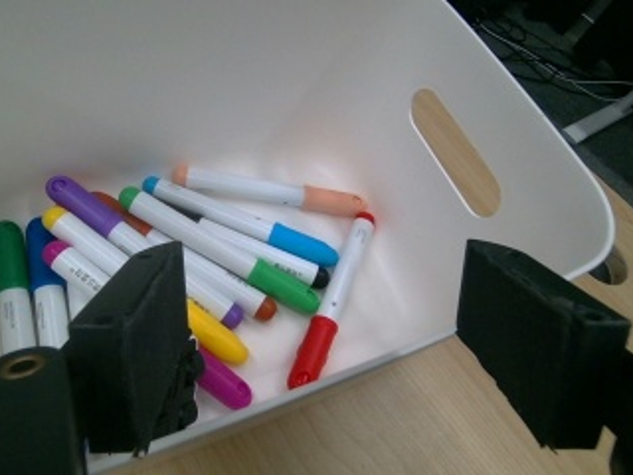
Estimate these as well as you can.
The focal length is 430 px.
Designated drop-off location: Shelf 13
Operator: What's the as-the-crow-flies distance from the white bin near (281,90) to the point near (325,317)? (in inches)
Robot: I'd say 5.6 inches.
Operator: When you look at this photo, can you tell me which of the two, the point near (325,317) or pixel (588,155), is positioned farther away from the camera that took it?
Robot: pixel (588,155)
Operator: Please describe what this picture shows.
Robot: The picture shows a white bin holding a collection of markers in various colours, resting on a light wooden surface, with dark gripper fingers visible in the foreground.
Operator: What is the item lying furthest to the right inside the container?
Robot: It is a red and white marker.
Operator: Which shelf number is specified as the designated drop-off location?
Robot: Shelf 13
